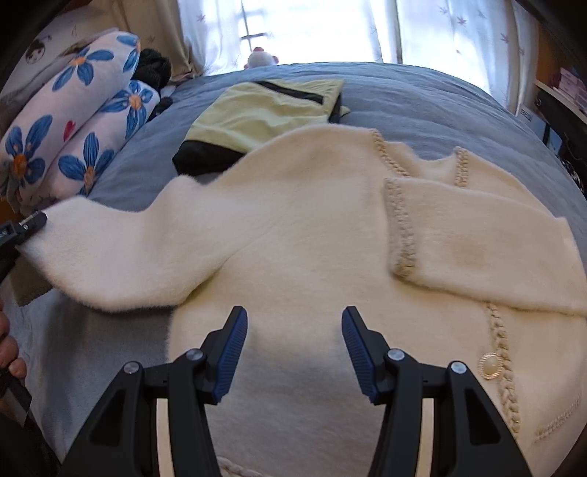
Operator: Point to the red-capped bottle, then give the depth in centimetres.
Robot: I can't spot any red-capped bottle.
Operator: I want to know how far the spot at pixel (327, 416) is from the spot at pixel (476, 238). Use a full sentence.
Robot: Taking depth into account, the spot at pixel (327, 416) and the spot at pixel (476, 238) are 21.4 cm apart.
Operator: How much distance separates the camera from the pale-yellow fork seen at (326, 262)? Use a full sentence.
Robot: No pale-yellow fork in view, so I can't say.
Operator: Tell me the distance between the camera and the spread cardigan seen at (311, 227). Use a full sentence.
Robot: The distance between the lens and the spread cardigan seen at (311, 227) is 21.1 cm.
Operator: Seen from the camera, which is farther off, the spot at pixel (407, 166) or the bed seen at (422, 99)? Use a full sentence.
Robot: Of the spot at pixel (407, 166) and the bed seen at (422, 99), the one farther from the camera is the bed seen at (422, 99).
